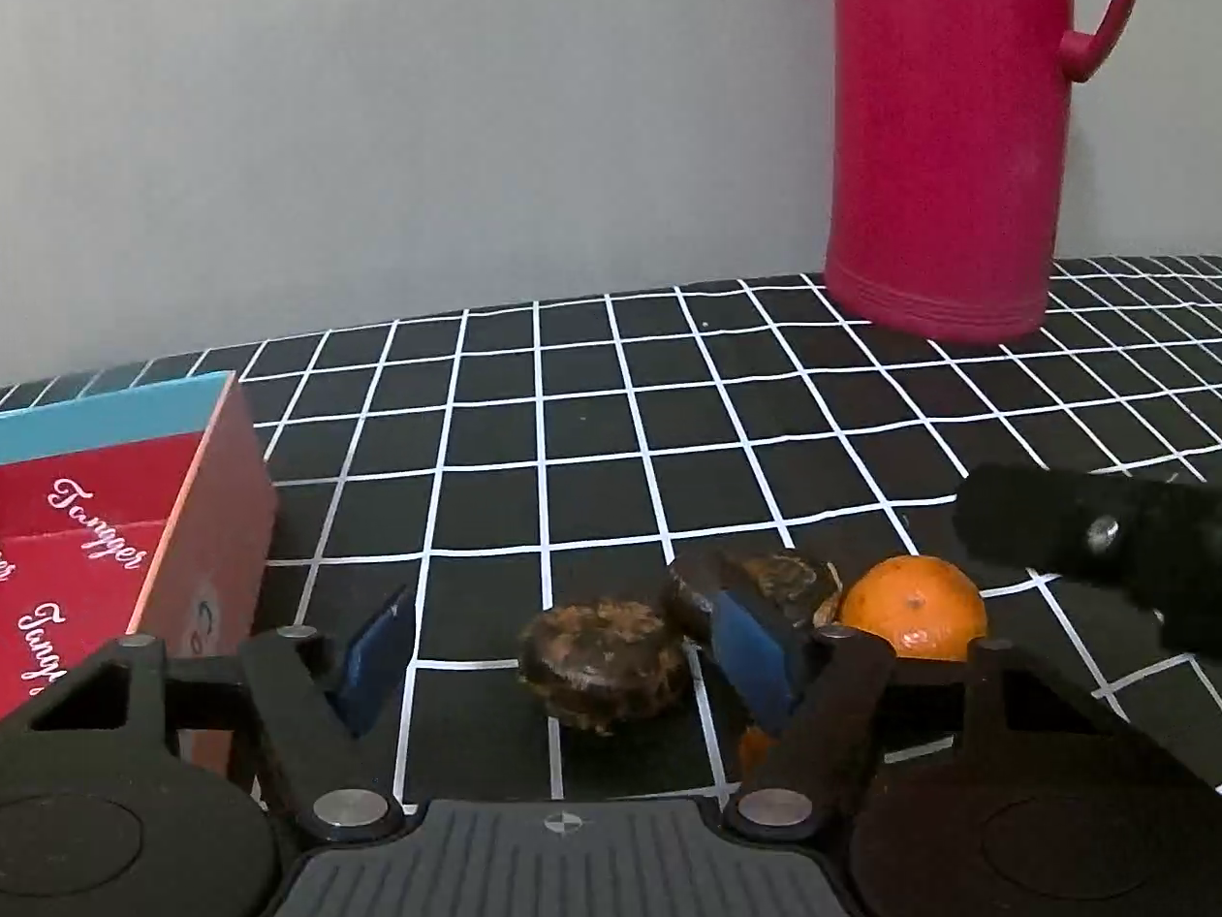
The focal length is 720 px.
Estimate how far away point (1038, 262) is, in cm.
30.1
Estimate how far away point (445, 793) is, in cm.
15.6
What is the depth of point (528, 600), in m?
0.211
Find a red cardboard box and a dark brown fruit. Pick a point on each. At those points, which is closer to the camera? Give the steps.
Red cardboard box: at (17, 540), depth ≈ 23.9 cm
Dark brown fruit: at (604, 662), depth ≈ 15.7 cm
Compare the depths: 15.7 < 23.9
Answer: dark brown fruit
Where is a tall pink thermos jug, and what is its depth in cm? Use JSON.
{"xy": [964, 49], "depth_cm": 25.2}
